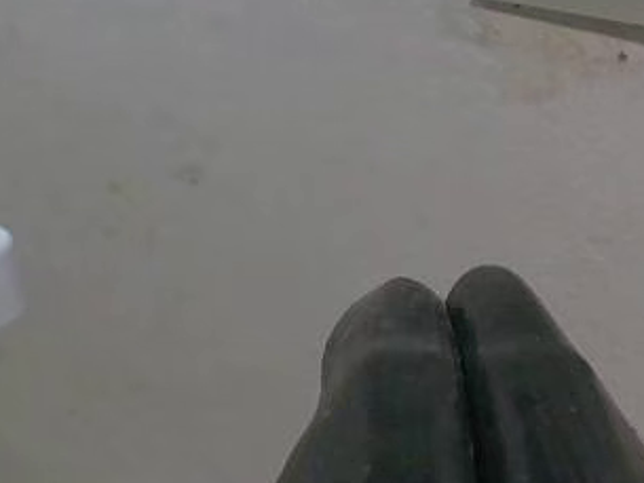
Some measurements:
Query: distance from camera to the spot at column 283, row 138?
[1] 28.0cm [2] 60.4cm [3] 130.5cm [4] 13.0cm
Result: [2] 60.4cm
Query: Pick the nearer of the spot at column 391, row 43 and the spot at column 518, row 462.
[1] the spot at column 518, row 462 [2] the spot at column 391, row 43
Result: [1] the spot at column 518, row 462
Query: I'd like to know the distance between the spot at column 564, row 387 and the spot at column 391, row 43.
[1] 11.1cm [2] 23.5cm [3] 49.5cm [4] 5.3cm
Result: [3] 49.5cm
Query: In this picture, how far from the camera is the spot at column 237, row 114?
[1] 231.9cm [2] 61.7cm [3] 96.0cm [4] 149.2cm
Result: [2] 61.7cm
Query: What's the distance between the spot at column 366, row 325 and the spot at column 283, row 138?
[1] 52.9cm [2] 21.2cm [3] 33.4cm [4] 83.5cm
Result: [1] 52.9cm
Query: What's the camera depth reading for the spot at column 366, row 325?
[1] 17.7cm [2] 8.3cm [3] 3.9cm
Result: [2] 8.3cm
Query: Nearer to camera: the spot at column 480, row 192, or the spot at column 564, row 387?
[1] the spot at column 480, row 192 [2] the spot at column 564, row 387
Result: [2] the spot at column 564, row 387
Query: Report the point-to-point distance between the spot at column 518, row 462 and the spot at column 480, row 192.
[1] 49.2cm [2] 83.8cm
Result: [1] 49.2cm
